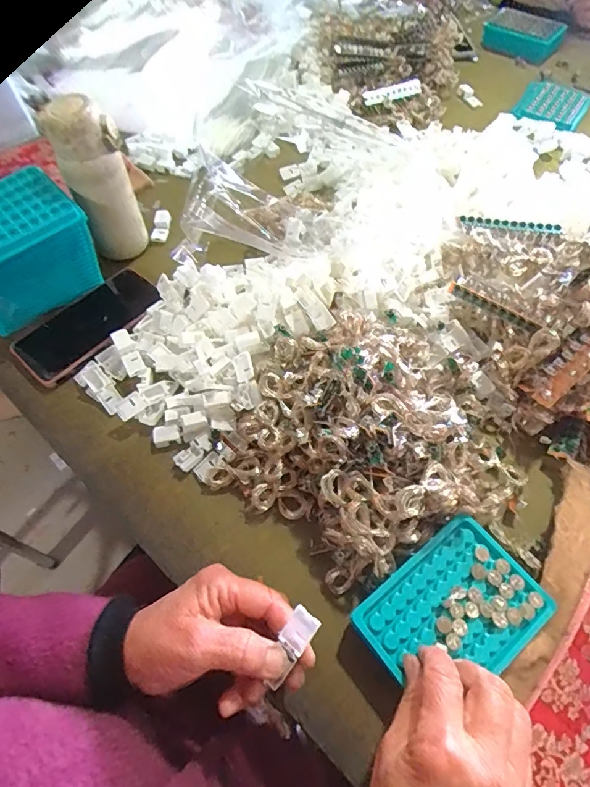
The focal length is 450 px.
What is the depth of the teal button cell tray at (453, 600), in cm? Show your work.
Edges: (390, 675), (515, 560)
Actual size ≈ 13.0 cm
Apparent size = √((515 − 390)² + (675 − 560)²) = 170 px
Depth = focal length × actual size ÷ apparent size = 450 × 13.0 ÷ 170 = 34.4 cm
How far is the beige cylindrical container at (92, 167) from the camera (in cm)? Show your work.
Edges: (63, 95), (135, 258)
Actual size ≈ 20.0 cm
Apparent size = √((135 − 63)² + (258 − 95)²) = 178 px
Depth = focal length × actual size ÷ apparent size = 450 × 20.0 ÷ 178 = 50.6 cm
